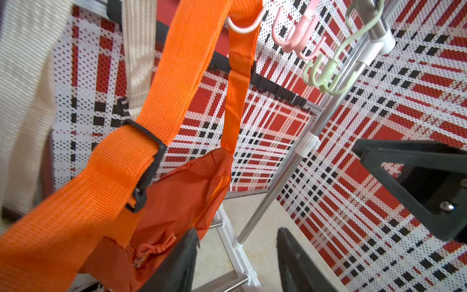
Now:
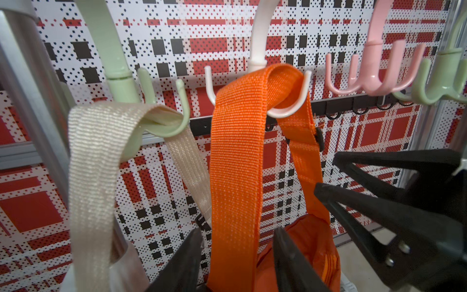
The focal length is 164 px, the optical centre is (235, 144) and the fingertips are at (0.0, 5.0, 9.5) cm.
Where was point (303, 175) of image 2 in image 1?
[230, 106]
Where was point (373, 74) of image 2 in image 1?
[298, 38]
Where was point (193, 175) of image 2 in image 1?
[138, 43]
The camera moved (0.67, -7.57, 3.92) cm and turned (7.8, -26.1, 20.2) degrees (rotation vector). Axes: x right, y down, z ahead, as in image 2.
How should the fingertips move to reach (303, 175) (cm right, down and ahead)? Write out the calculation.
Same point in image 1: (230, 106)
Lens distortion: small, but non-square pixels can throw off triangulation
Depth by eye ≈ 21.3 cm
Right of the camera ≈ 8.8 cm
Down from the camera ≈ 3.8 cm
From the fingertips = (right, down, depth) - fingertips = (8.8, 3.8, 21.3) - (0.0, 5.0, 9.5) = (8.8, -1.2, 11.8) cm
Between the fingers? no
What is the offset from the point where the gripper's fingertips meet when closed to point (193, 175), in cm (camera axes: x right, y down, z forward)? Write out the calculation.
Same point in image 1: (138, 43)
Lens distortion: small, but non-square pixels can throw off triangulation
Depth by eye ≈ 16.0 cm
Right of the camera ≈ -4.1 cm
Down from the camera ≈ 2.8 cm
From the fingertips = (right, down, depth) - fingertips = (-4.1, 2.8, 16.0) - (0.0, 5.0, 9.5) = (-4.1, -2.2, 6.5) cm
Between the fingers? no
